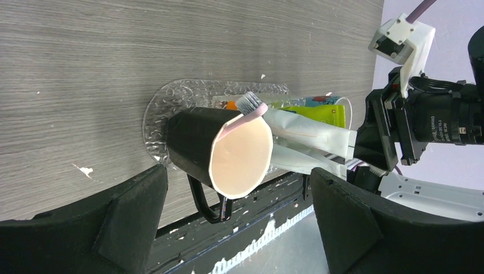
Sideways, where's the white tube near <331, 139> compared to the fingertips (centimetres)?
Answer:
10.0 cm to the right.
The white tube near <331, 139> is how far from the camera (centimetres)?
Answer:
~26.7 cm.
